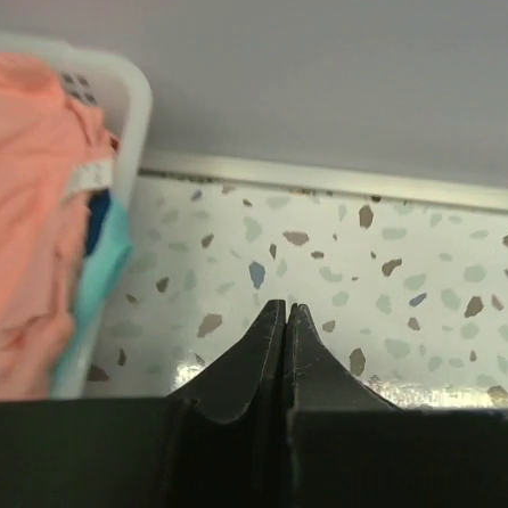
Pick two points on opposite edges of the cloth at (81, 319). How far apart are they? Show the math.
Physical span: about 9.5 cm
Edge pixels: (55, 385), (126, 214)
Apparent span = sqrt((126 - 55)^2 + (385 - 214)^2) = 185 px
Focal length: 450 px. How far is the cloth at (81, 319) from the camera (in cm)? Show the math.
Depth = focal length * physical span / apparent span = 450 * 9.5 / 185 = 23.1 cm
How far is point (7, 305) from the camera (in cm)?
21.0
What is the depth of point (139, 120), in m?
0.277
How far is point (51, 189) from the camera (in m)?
0.269
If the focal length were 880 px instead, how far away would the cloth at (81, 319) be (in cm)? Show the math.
Depth = focal length * physical span / apparent span = 880 * 9.5 / 185 = 45.2 cm
